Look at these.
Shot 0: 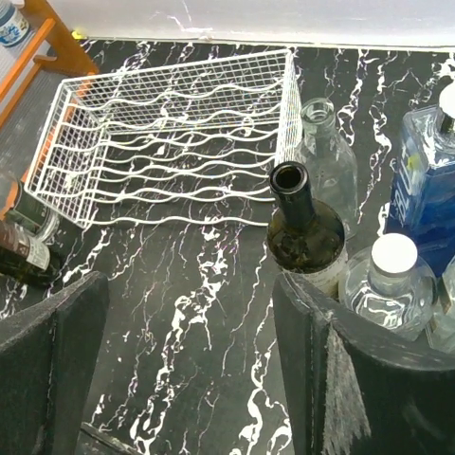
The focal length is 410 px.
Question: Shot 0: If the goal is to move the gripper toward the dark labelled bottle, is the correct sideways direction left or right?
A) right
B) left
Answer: A) right

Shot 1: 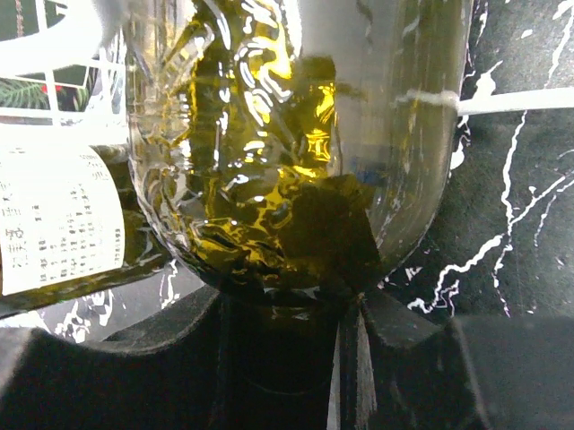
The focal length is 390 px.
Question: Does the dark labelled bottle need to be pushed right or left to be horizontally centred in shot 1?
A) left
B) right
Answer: B) right

